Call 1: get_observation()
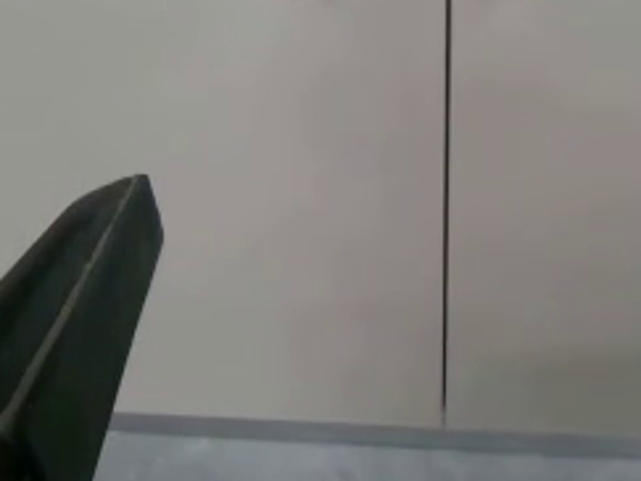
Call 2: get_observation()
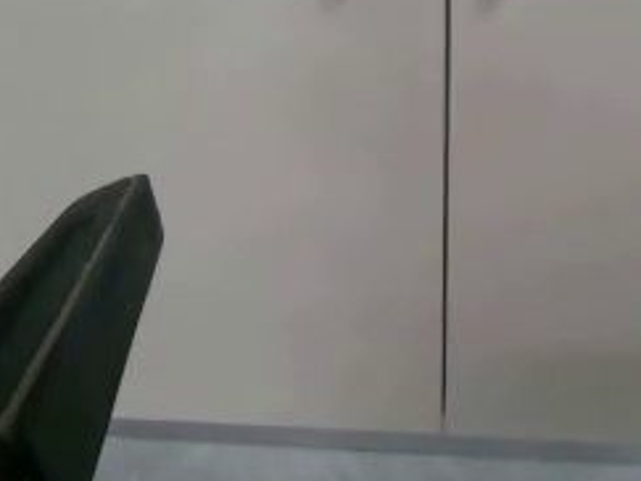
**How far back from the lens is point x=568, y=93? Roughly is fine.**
About 453 millimeters.

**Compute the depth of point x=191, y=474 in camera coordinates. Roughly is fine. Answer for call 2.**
About 785 millimeters.

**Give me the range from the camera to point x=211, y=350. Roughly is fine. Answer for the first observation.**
About 640 millimeters.

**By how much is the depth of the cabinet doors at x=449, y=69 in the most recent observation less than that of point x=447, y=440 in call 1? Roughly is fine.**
316 millimeters.

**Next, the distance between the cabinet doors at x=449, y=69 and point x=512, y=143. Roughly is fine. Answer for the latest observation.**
About 61 millimeters.

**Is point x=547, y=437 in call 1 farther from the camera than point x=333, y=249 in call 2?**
Yes.

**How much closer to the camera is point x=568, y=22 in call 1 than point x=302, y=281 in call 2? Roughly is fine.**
155 millimeters.

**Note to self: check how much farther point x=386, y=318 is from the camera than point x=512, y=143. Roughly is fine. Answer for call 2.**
About 115 millimeters.

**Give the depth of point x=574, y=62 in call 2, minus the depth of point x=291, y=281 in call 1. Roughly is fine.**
-142 millimeters.

